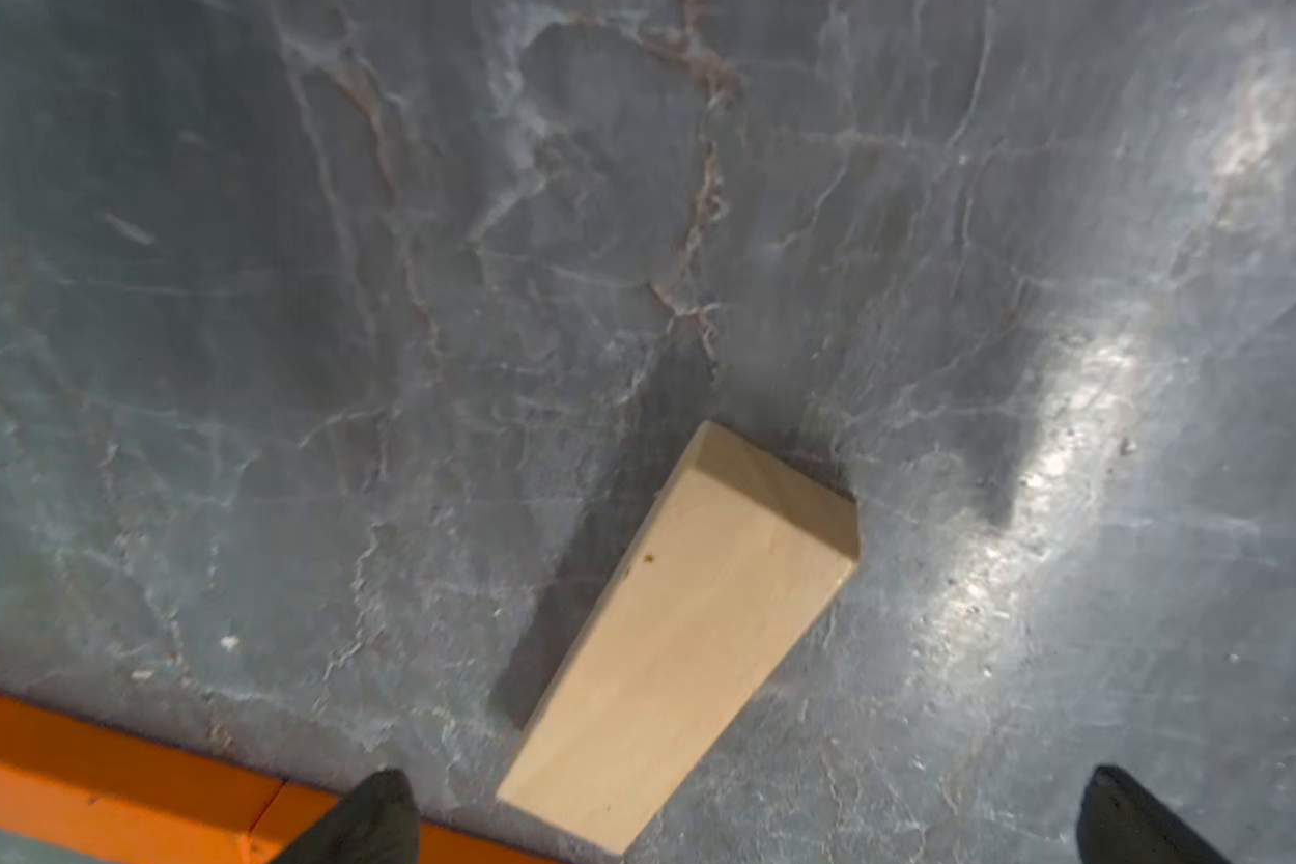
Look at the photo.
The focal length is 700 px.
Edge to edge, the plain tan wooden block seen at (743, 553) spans 3.0 cm.
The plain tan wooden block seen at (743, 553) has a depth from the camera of 10.8 cm.
